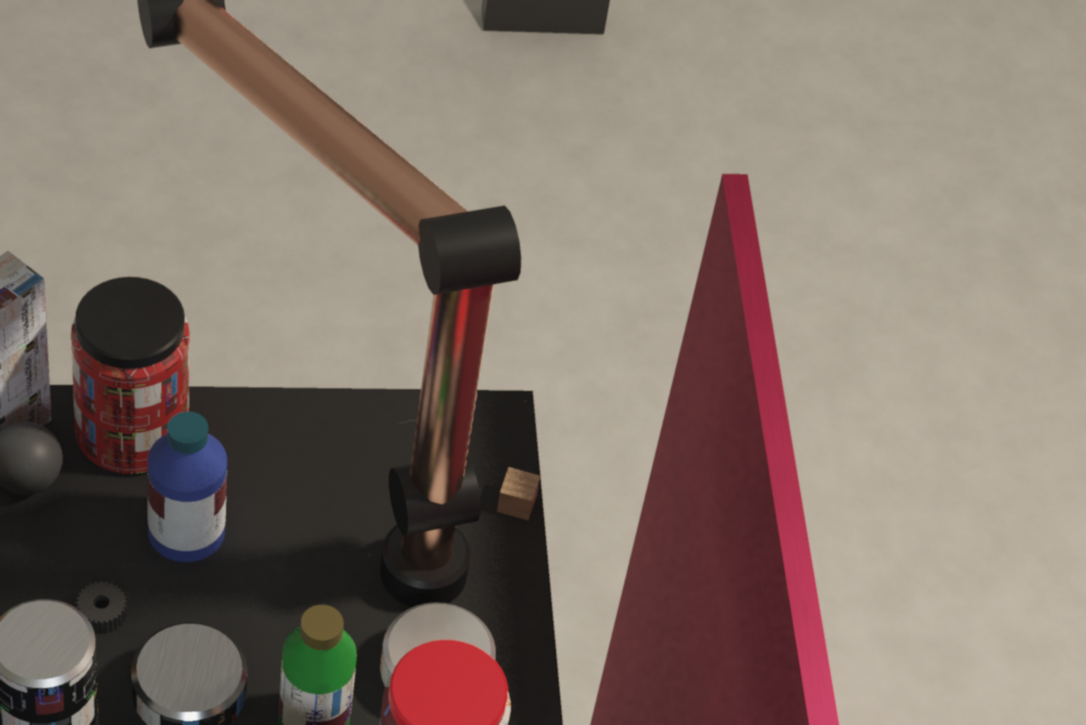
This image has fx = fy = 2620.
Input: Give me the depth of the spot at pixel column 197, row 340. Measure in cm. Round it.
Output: 310 centimetres
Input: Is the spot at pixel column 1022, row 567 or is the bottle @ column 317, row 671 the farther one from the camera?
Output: the spot at pixel column 1022, row 567
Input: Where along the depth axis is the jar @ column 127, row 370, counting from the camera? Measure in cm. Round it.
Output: 198 centimetres
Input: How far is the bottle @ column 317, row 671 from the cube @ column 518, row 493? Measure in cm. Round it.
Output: 28 centimetres
